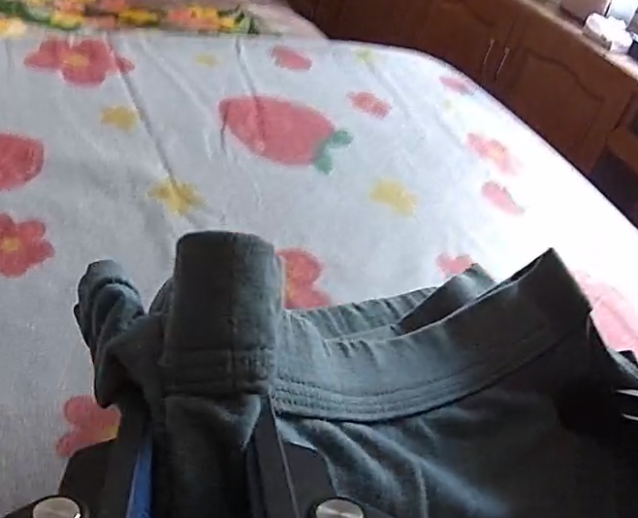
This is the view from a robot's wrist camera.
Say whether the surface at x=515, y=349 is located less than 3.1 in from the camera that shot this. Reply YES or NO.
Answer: NO
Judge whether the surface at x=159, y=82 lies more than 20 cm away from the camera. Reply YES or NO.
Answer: YES
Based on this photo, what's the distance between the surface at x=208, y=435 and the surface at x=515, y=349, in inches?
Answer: 5.2 in
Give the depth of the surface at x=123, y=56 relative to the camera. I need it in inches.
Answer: 14.2 in
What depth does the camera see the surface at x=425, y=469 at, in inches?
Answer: 6.4 in
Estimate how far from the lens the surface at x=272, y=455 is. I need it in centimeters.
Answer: 9.1 cm
